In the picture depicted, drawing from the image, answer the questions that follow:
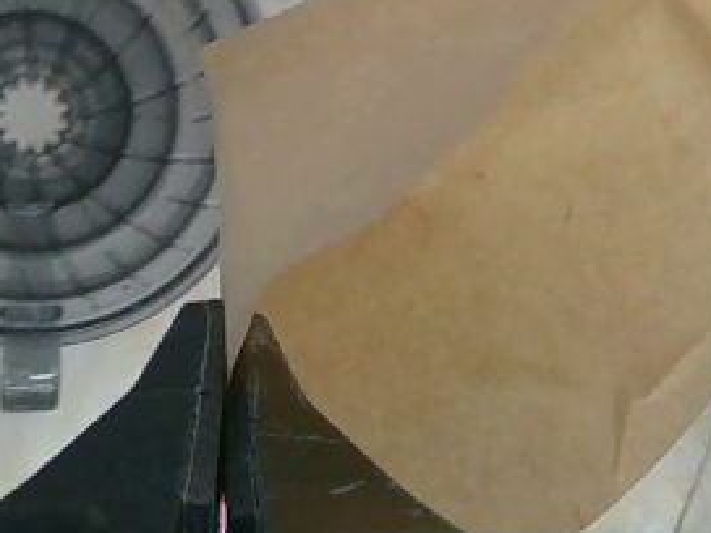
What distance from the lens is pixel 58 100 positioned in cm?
27.2

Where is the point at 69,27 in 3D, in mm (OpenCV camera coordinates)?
(-73, -61, 253)

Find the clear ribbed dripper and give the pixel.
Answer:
[16, 124]

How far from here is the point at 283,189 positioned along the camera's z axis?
13.0cm

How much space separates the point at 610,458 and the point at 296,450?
0.274 feet

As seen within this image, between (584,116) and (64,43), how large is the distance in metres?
0.16

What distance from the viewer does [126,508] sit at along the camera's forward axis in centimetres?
7.8

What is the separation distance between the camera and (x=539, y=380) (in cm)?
15.8

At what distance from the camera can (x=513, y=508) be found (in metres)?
0.16

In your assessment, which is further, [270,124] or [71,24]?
[71,24]

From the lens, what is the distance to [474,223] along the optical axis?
148 millimetres

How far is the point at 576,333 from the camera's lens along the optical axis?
0.16 metres

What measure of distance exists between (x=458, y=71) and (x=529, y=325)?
0.04 meters

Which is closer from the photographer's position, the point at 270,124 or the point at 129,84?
the point at 270,124

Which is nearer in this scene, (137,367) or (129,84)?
(129,84)

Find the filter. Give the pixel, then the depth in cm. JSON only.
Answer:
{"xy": [545, 207], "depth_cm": 15.3}

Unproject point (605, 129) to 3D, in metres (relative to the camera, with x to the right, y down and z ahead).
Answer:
(0.036, -0.020, 0.154)

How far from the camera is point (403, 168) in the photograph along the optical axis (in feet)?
0.45

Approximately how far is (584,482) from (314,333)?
52 millimetres
